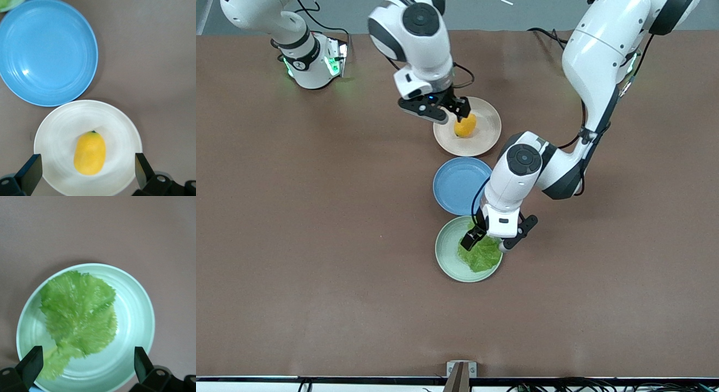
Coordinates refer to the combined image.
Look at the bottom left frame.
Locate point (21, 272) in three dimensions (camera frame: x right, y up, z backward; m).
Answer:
(-0.100, 0.028, -0.207)

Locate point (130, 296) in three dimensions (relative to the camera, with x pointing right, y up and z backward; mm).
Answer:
(50, -4, -242)

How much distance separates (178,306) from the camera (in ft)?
0.963

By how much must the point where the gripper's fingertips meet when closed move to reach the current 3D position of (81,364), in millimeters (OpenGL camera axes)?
(-15, -44, -78)

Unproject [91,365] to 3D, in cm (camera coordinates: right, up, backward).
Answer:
(-1.0, -11.2, -24.6)

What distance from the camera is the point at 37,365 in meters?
0.139

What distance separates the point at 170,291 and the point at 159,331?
7.6cm

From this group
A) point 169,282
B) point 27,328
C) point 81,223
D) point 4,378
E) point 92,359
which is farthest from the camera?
point 169,282

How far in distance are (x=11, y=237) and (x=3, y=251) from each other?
2.1 cm

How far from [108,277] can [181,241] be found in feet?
0.516

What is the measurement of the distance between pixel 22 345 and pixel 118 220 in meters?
0.219

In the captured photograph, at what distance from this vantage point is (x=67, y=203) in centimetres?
21.3

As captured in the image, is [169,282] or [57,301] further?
[169,282]

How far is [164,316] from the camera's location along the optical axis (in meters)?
0.286

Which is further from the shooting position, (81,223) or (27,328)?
(81,223)

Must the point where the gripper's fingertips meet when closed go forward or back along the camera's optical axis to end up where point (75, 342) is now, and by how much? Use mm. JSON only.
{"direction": "forward", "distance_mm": 58}

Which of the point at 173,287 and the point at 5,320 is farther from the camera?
the point at 173,287

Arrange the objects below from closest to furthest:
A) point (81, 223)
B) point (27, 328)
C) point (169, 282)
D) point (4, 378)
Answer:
point (4, 378) → point (27, 328) → point (81, 223) → point (169, 282)

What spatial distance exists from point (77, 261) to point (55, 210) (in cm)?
7.1

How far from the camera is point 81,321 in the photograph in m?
0.222

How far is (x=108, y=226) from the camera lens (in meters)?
0.234

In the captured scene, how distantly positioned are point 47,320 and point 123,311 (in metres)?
0.113

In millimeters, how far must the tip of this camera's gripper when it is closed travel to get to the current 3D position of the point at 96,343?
69

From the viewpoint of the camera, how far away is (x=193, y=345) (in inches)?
12.55

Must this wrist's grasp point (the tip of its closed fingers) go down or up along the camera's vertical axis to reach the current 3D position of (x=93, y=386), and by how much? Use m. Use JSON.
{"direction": "down", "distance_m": 0.080}

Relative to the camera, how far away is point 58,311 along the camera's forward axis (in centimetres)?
21.1

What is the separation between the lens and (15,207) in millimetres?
196
